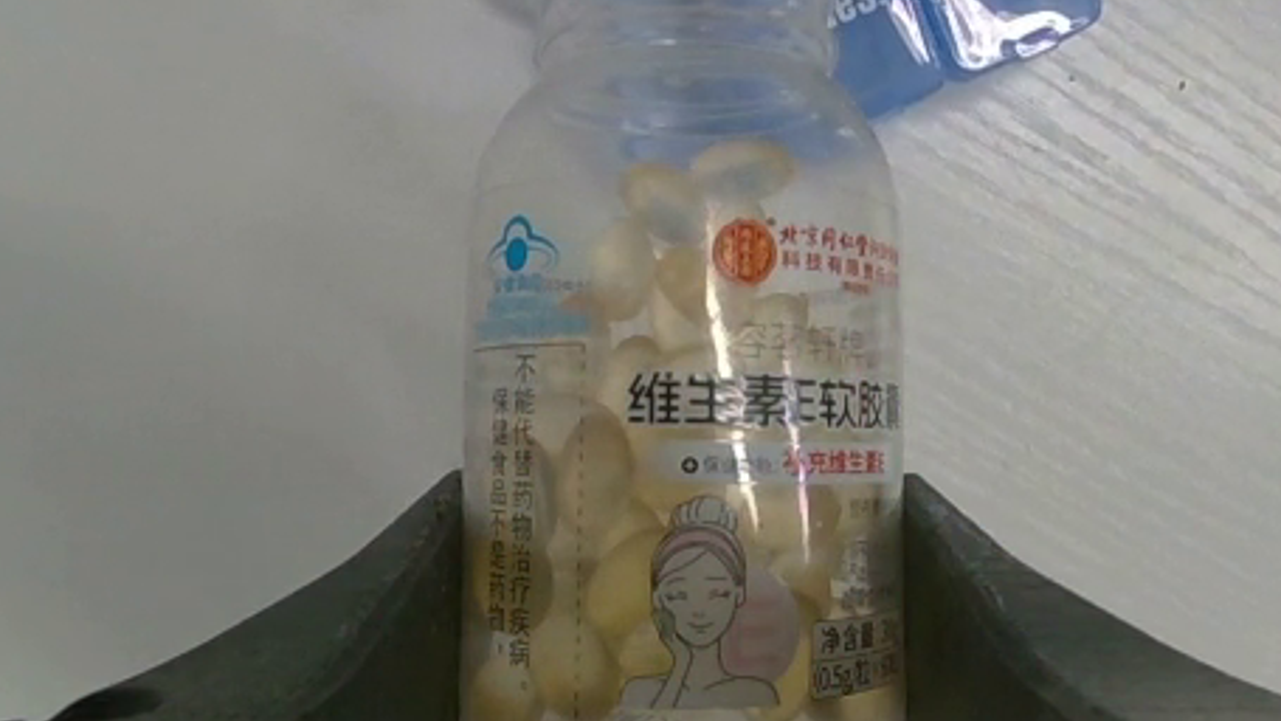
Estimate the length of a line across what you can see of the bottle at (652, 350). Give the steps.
Real size ≈ 4.7 cm
Edges: (468, 350), (899, 350)
Apparent size = 899 - 468 = 431 px
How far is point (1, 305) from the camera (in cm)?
20.9
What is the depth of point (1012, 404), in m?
0.212
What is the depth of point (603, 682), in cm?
10.5
